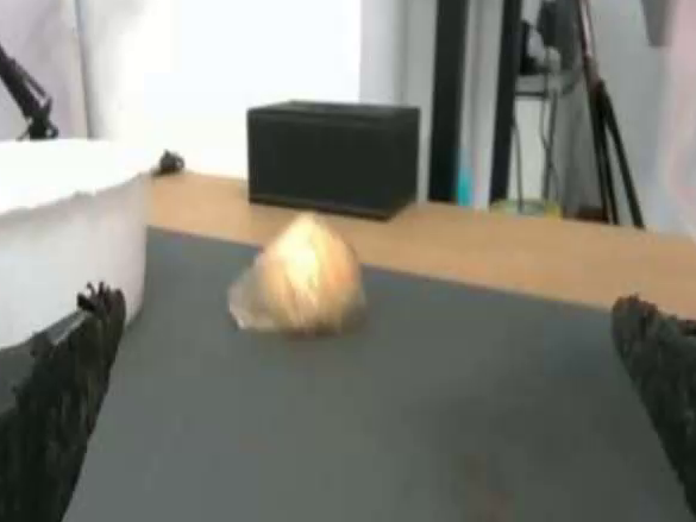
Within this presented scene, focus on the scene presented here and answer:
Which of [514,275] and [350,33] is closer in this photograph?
[514,275]

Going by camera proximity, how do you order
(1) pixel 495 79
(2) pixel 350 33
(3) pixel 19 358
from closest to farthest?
(3) pixel 19 358 < (2) pixel 350 33 < (1) pixel 495 79

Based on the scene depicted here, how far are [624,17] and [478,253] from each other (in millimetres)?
2523

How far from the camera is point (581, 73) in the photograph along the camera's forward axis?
2.765m

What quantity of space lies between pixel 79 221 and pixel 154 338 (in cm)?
9.3

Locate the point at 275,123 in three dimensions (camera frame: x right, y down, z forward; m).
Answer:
(-0.093, -0.130, 0.743)

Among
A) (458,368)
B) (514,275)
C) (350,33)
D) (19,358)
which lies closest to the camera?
(19,358)

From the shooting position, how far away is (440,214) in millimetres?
743

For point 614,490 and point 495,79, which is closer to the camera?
point 614,490

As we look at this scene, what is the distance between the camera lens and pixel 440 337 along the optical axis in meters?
0.431

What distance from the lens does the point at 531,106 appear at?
6.267 ft

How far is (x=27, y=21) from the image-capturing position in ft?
3.341

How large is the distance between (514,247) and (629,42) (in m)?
2.483

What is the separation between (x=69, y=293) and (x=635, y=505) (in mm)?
336

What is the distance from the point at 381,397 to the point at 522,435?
0.084 m

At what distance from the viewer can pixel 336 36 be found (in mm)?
845

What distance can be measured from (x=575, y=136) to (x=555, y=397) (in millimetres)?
2705

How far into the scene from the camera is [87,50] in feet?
3.368

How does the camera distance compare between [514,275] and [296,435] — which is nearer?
[296,435]

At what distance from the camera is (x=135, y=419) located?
33.2 cm

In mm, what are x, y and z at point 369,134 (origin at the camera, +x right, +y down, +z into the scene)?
(24, -110, 693)

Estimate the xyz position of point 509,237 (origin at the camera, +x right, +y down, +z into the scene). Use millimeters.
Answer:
(181, -19, 666)

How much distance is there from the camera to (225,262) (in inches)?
22.46
